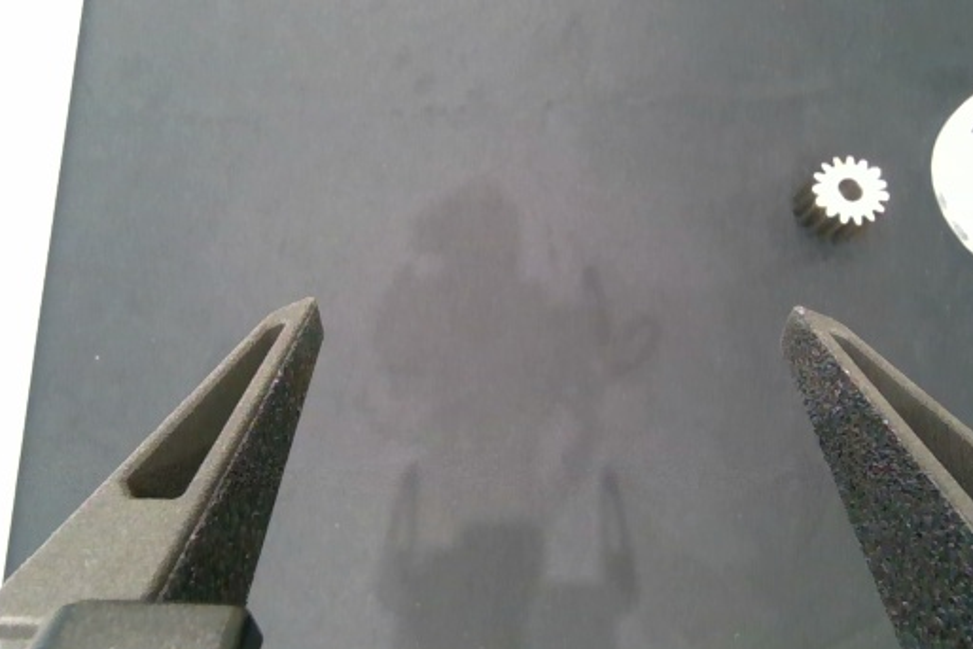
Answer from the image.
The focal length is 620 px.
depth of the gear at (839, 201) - 338 mm.
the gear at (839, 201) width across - 40 mm.
